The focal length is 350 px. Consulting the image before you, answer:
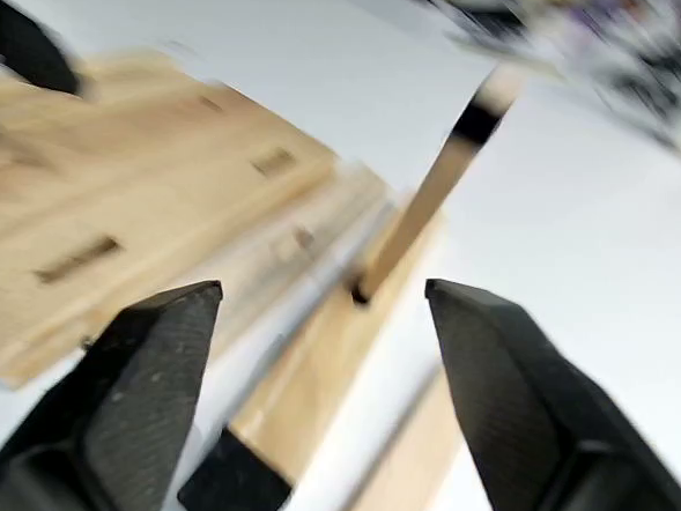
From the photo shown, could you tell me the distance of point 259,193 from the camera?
8.44 inches

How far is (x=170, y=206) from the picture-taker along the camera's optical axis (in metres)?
0.191

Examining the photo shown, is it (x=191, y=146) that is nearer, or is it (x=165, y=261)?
(x=165, y=261)

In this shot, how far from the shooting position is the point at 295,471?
0.128m

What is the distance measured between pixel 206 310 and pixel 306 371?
75 millimetres

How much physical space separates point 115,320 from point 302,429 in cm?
9.5

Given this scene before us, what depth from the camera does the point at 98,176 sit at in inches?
7.65

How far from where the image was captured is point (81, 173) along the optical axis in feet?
0.633

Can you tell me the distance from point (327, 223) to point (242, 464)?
14.3 centimetres

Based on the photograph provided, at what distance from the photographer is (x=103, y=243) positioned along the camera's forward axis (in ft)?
0.542

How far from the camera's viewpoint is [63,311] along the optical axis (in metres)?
0.140

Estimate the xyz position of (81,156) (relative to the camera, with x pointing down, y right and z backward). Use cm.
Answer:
(-5.7, -14.8, -20.3)

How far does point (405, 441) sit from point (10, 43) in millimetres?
260

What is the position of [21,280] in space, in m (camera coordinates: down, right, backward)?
(0.010, -0.132, -0.144)

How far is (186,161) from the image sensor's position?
0.220m

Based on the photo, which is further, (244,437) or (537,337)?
(244,437)

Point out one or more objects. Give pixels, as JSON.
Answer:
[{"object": "upright crossbar", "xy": [435, 192]}]
